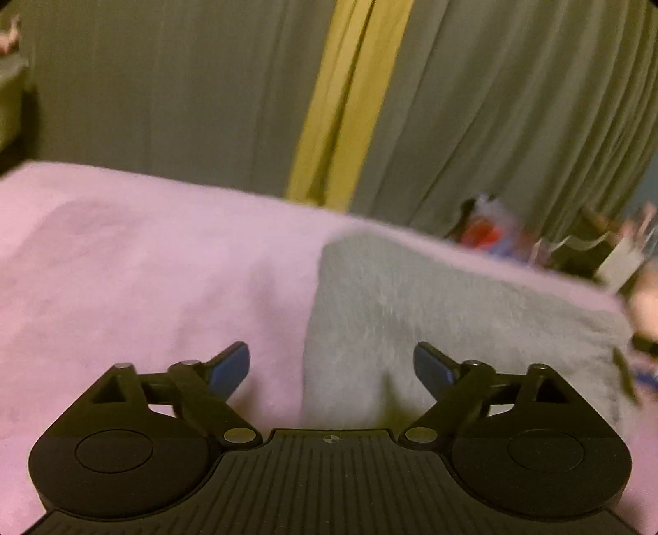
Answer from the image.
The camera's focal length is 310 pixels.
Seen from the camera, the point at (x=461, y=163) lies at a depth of 40.5 inches.
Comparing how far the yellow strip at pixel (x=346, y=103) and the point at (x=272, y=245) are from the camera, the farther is the yellow strip at pixel (x=346, y=103).
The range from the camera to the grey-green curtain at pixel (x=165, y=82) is 32.1 inches.
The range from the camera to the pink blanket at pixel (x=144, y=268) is 10.3 inches.
